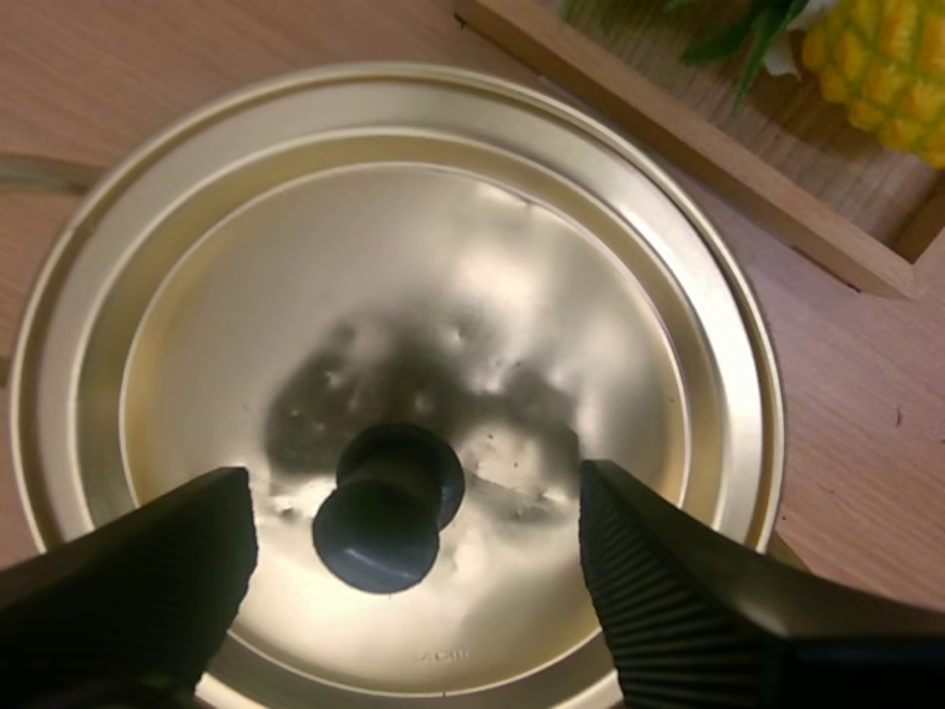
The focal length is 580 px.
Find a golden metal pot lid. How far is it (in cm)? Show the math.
Pixel: (349, 250)
Opposite edges: (12, 386), (777, 386)
Apparent size = 777 - 12 = 765 px
Actual size ≈ 16.2 cm
Distance from the camera = focal length × actual size / apparent size = 580 × 16.2 / 765 = 12.3 cm
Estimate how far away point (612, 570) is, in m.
0.098
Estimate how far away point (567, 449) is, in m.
0.133
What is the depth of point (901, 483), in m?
0.204
